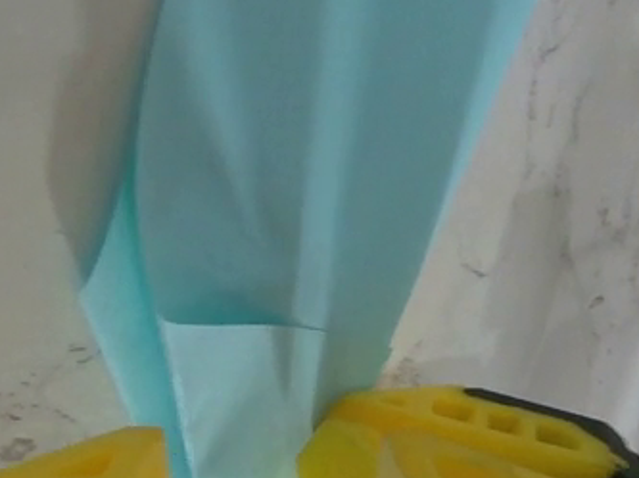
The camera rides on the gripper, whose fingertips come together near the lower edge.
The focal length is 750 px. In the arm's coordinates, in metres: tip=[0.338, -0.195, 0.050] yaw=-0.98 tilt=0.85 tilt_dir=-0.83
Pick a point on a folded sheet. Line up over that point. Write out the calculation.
Folded sheet: pixel (307, 102)
Going straight down, the gripper lands at: (95, 358)
Offset right in the picture ≈ 0.048 m
Offset up in the picture ≈ 0.033 m
Picture right, in the arm's axes = (cos(yaw), sin(yaw)) = (cos(-0.98), sin(-0.98)) = (0.557, -0.830)
Picture up, in the arm's axes = (-sin(yaw), cos(yaw)) = (0.830, 0.557)
Move = offset right × picture right + offset up × picture up = 0.048 × (0.557, -0.830) + 0.033 × (0.830, 0.557) = (0.054, -0.021) m
Goal = tip + move = (0.338, -0.195) + (0.054, -0.021) = (0.392, -0.216) m
Length of the move = √(0.054² + (-0.021)²) = 0.058 m
Lined up to begin with (within 0.02 m)? 0.058 ≥ 0.02, so no
